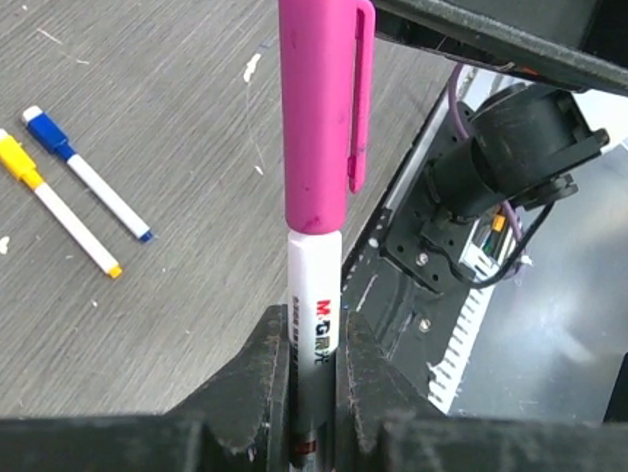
[INFO] depth at pixel (304, 240): 103 mm.
[INFO] nearer to lens (pixel (43, 15) / pixel (343, 8)): Pixel (343, 8).
[INFO] viewer distance to pixel (140, 233): 375 mm.
[INFO] closer to viewer pixel (9, 402) vs pixel (373, 323): Pixel (9, 402).
[INFO] pixel (552, 411) camera range: 509 mm.
[INFO] distance pixel (9, 402) to pixel (373, 323): 256 mm.
[INFO] point-to-point distance pixel (552, 411)–pixel (343, 8): 510 mm.
